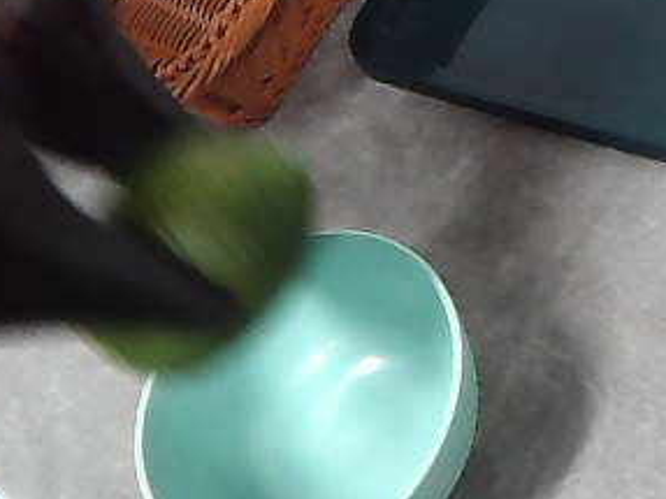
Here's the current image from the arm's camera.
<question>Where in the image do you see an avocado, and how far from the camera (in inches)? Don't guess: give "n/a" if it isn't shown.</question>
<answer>column 223, row 226, 11 inches</answer>
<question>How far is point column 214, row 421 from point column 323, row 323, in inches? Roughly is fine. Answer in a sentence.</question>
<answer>They're about 2 inches apart.</answer>
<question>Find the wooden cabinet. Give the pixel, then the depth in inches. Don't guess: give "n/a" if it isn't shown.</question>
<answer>n/a</answer>
